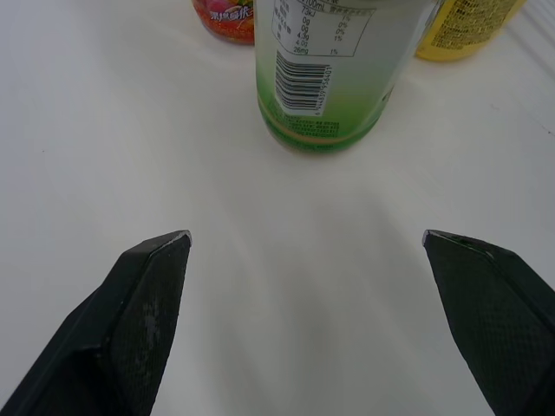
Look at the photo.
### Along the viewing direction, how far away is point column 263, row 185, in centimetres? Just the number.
16.4

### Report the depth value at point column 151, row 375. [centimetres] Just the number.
6.9

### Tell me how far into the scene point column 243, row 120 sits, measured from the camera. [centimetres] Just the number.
17.3

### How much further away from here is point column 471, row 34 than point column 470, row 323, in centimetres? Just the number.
8.5

